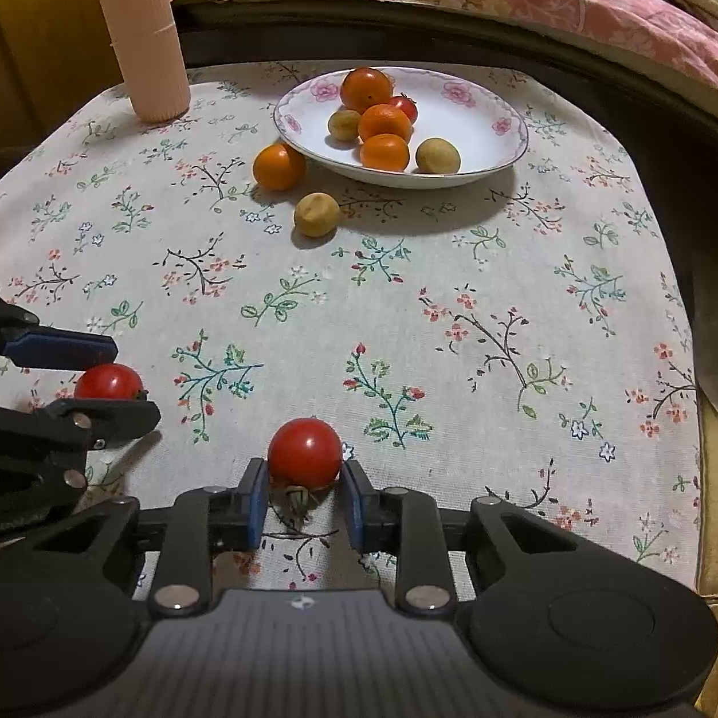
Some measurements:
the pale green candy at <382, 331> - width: pale green candy not found
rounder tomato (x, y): <305, 453>
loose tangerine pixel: <279, 167>
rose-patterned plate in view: 1
